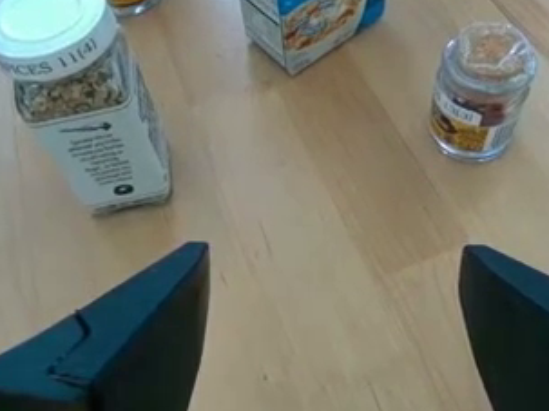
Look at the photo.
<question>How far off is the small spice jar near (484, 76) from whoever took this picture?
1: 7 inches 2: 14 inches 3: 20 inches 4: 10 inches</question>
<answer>4</answer>
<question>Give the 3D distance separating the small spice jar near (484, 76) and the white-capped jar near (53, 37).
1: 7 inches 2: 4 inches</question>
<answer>1</answer>
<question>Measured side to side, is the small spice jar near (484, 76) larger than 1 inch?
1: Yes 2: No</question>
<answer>1</answer>
